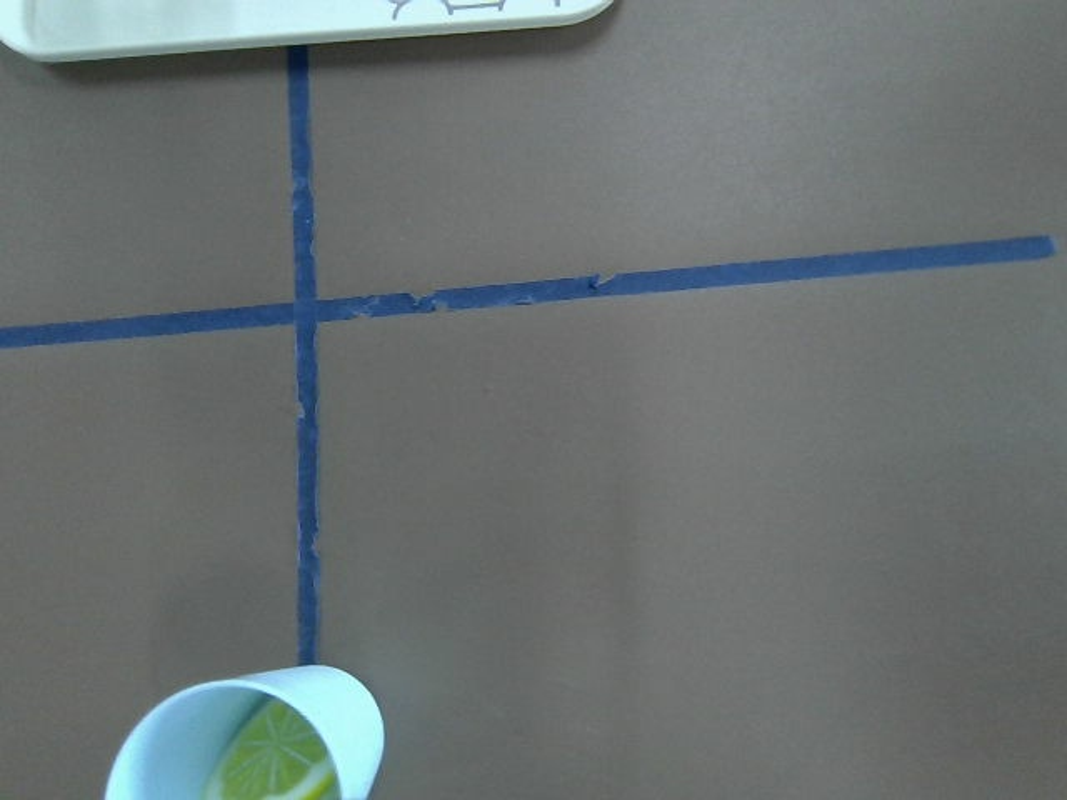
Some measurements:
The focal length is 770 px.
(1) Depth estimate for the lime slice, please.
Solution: 29.2 centimetres
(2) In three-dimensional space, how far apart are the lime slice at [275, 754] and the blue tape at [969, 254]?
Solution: 34.7 centimetres
